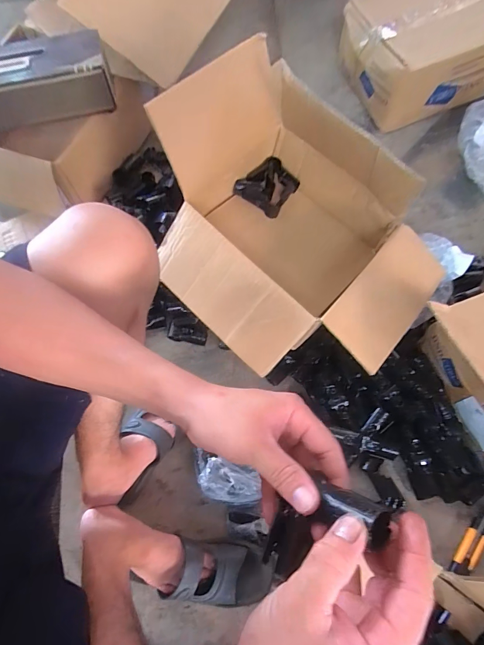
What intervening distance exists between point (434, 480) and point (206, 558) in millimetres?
439

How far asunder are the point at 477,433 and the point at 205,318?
544 millimetres

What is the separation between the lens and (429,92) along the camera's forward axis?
983 millimetres

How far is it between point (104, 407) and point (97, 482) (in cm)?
16.9

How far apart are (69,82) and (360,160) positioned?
596 mm

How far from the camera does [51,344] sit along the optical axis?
0.303 meters

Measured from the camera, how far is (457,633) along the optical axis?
0.493 meters

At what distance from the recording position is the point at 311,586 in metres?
0.182

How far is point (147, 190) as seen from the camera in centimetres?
88.6

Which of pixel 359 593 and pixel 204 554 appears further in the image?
pixel 204 554

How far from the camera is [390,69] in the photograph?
37.79 inches

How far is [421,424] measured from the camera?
0.645 meters

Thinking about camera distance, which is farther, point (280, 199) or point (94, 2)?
point (94, 2)

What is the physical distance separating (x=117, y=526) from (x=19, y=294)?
411 millimetres

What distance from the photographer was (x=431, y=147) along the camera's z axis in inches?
39.73

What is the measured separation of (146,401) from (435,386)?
1.957 ft

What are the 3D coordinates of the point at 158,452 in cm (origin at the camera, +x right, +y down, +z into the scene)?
(-15.4, 24.2, 60.3)

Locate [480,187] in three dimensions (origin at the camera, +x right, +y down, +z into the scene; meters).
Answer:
(0.555, -0.296, 0.929)

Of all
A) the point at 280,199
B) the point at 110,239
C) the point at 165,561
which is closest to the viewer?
the point at 110,239

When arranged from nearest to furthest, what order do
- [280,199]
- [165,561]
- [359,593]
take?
[359,593]
[165,561]
[280,199]

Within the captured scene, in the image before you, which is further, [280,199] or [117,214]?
[280,199]

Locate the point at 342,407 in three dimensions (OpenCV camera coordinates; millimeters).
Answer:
(194, 173, 674)

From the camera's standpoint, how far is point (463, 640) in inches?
19.12
